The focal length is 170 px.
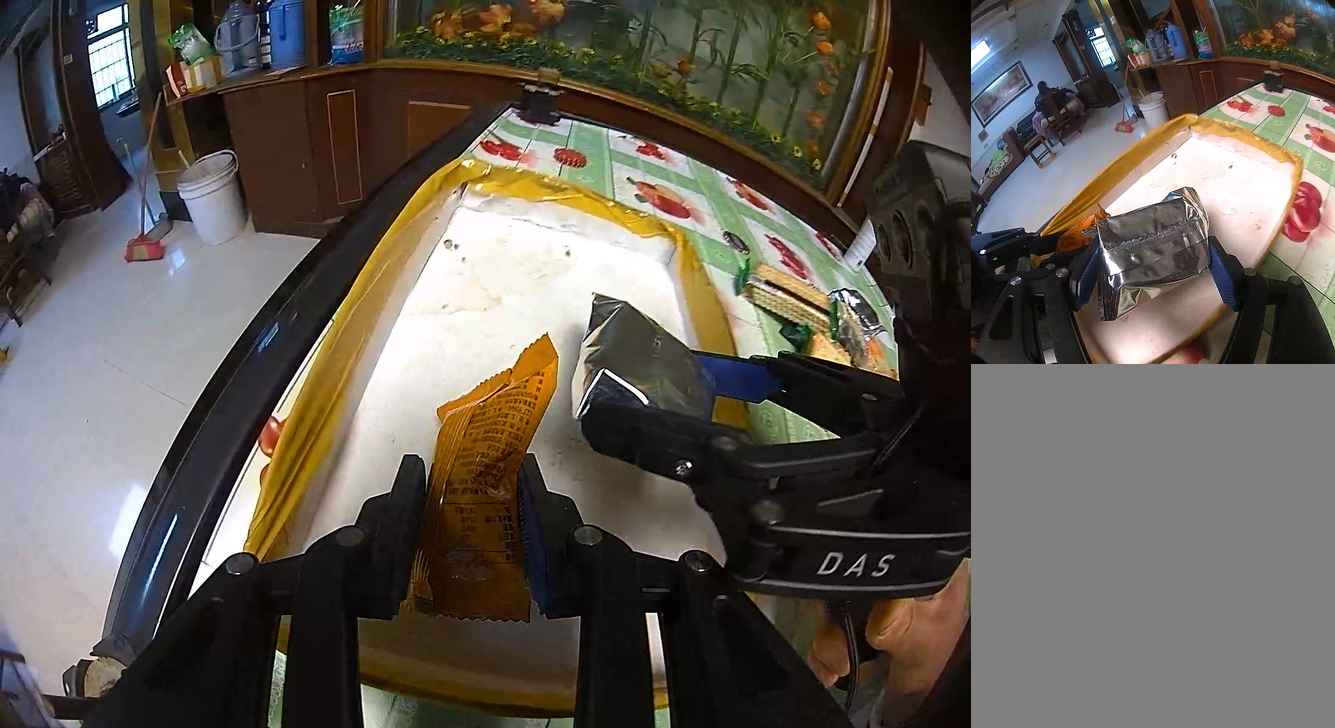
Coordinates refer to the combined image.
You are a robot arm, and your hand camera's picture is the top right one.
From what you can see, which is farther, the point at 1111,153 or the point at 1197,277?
the point at 1111,153

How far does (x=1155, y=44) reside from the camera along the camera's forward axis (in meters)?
1.164

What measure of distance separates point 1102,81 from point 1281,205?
3828mm

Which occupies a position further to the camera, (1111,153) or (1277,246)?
(1111,153)

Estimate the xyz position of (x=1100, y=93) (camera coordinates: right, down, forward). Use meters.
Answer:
(-1.103, -1.878, 3.189)

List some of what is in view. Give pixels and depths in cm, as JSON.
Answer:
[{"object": "silver foil snack bag", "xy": [1153, 246], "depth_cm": 10.1}, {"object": "tray", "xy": [1248, 178], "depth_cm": 18.7}, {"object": "orange packet", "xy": [1077, 232], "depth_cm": 14.8}]

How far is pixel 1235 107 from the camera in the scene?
1.043 ft

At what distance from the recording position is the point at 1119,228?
0.362 feet

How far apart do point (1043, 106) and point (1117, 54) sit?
60.15 inches

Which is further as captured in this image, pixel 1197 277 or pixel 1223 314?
pixel 1197 277

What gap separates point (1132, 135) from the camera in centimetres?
205.8

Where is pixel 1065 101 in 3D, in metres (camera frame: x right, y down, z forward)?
(-1.589, -1.488, 2.605)

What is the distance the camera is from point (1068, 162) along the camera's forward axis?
85.27 inches

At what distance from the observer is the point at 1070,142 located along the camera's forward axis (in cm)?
268.9

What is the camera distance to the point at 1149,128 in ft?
6.455

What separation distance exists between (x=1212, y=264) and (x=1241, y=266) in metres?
0.021

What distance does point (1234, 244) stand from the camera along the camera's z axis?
0.468 ft

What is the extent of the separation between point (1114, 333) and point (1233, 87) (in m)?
1.466
